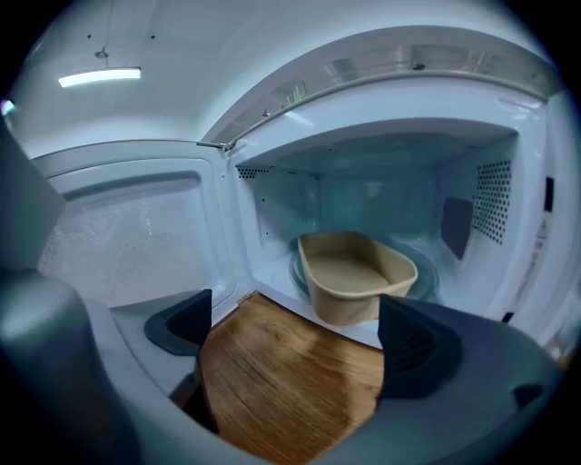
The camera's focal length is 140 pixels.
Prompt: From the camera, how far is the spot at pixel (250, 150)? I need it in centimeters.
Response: Approximately 15.4 centimeters

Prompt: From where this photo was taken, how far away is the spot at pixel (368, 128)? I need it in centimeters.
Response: Approximately 8.9 centimeters

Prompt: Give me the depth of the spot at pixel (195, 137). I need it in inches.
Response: Approximately 82.1 inches

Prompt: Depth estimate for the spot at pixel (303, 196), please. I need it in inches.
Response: Approximately 14.5 inches

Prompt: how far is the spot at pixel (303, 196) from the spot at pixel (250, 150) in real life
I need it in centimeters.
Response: Approximately 23.1 centimeters

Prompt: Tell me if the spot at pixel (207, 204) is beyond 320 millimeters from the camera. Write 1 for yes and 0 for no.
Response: 0

